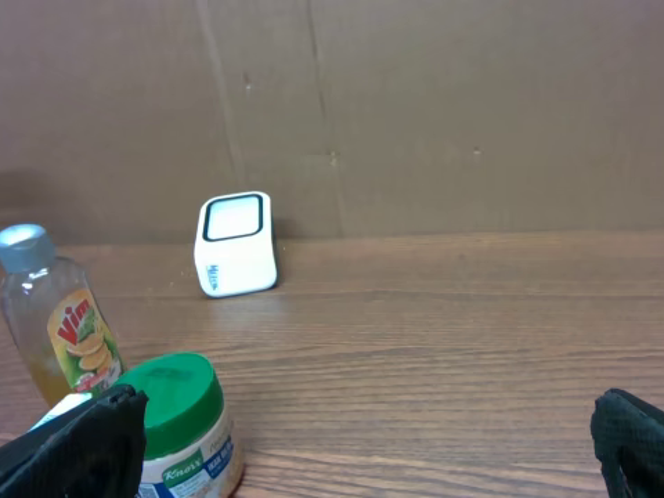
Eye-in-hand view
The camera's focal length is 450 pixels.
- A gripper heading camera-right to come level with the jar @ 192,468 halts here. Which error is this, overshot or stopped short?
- Overshot.
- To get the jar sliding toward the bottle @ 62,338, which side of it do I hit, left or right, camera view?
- Right.
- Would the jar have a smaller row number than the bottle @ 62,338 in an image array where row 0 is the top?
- No.
